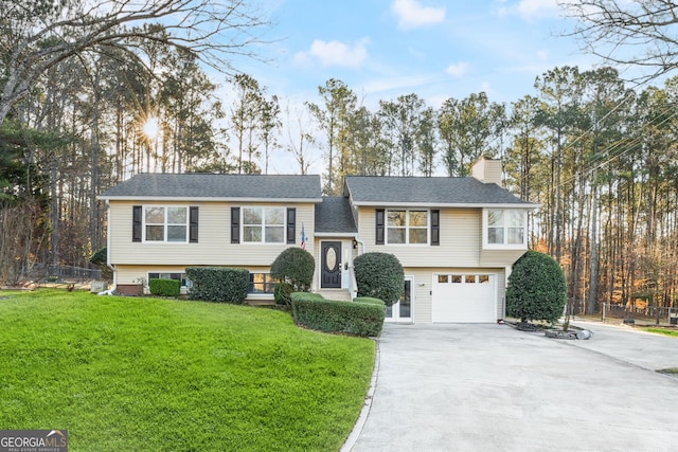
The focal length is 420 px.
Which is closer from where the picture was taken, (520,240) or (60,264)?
(520,240)

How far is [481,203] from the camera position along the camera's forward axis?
15555mm

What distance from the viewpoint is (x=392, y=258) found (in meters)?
14.5

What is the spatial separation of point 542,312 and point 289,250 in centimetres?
900

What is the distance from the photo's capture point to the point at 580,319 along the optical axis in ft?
70.8

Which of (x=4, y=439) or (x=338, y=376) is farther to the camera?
(x=338, y=376)

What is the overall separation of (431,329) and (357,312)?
13.5ft

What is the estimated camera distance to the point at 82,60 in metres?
9.88

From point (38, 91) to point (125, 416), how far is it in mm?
14224

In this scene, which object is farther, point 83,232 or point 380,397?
point 83,232

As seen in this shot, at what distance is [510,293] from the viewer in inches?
597

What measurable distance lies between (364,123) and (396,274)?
60.1 feet

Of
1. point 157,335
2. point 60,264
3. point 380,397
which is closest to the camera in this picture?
point 380,397

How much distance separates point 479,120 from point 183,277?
22994 millimetres

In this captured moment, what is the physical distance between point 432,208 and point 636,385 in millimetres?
9263

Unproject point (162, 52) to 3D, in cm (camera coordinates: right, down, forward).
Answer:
(-386, -380, 915)

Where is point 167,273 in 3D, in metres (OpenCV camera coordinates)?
(-6.29, 1.75, 15.38)

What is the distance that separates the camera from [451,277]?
1620 centimetres

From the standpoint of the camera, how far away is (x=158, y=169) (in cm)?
3009

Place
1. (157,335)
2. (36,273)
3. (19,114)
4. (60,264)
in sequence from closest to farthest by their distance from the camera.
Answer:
1. (157,335)
2. (36,273)
3. (19,114)
4. (60,264)

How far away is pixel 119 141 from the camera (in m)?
29.8

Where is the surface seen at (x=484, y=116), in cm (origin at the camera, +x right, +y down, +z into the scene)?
(1026, -768, 2945)

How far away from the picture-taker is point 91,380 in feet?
20.4
